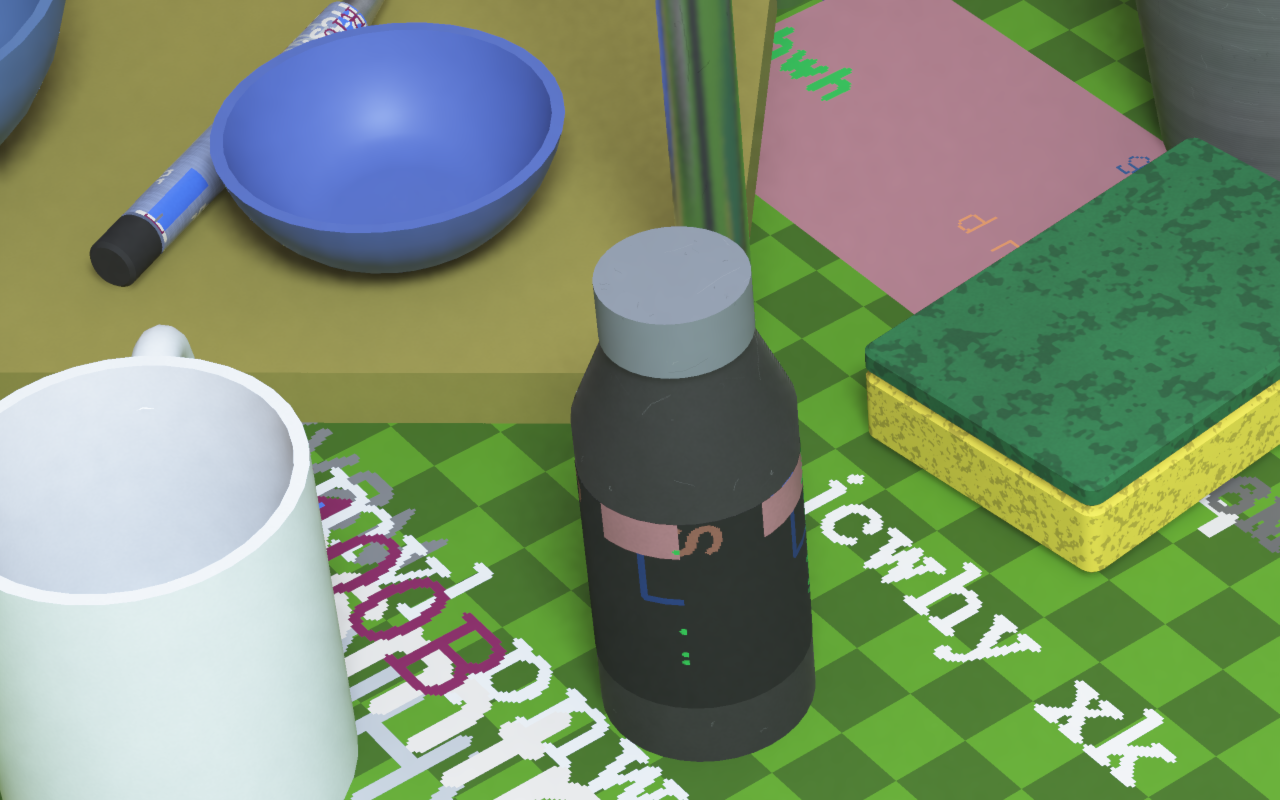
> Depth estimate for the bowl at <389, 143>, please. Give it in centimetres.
~95 cm.
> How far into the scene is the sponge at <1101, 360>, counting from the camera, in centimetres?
~86 cm.
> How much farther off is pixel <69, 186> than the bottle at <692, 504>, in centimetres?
~19 cm.
